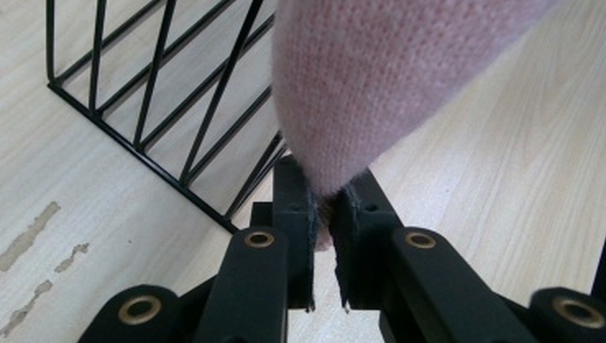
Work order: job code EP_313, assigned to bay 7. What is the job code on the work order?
The job code is EP_313.
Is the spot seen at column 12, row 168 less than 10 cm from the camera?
No.
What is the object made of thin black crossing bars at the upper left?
It is a black wire rack or basket.
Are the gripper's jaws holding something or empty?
They are holding a piece of knitted fabric.
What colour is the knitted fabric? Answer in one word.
Pink
